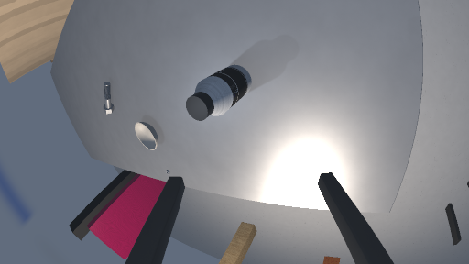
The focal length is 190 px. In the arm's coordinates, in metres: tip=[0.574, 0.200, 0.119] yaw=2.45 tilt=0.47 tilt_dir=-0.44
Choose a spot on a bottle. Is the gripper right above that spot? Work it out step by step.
Bottle: at (219, 93)
Spot straight below the gripper: (297, 94)
Error right in the picture ≈ -0.077 m
Error up in the picture ≈ 0.016 m
Picture right, in the arm's axes = (cos(yaw), sin(yaw)) = (cos(2.45), sin(2.45)) = (-0.770, 0.638)
Picture up, in the arm's axes = (-sin(yaw), cos(yaw)) = (-0.638, -0.770)
Move = error right × picture right + error up × picture up = -0.077 × (-0.770, 0.638) + 0.016 × (-0.638, -0.770) = (0.049, -0.061) m
Target = tip + move = (0.574, 0.200) + (0.049, -0.061) = (0.623, 0.139) m
Length of the move = √(0.049² + (-0.061)²) = 0.078 m
Lined up (within 0.02 m)? 0.078 ≥ 0.02, so no
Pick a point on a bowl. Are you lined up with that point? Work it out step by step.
Bowl: at (147, 136)
Spot straight below the gripper: (297, 94)
Error right in the picture ≈ -0.362 m
Error up in the picture ≈ -0.175 m
Picture right, in the arm's axes = (cos(yaw), sin(yaw)) = (cos(2.45), sin(2.45)) = (-0.770, 0.638)
Picture up, in the arm's axes = (-sin(yaw), cos(yaw)) = (-0.638, -0.770)
Move = error right × picture right + error up × picture up = -0.362 × (-0.770, 0.638) + (-0.175) × (-0.638, -0.770) = (0.390, -0.096) m
Target = tip + move = (0.574, 0.200) + (0.390, -0.096) = (0.964, 0.104) m
Length of the move = √(0.390² + (-0.096)²) = 0.402 m
Lined up (within 0.02 m)? 0.402 ≥ 0.02, so no
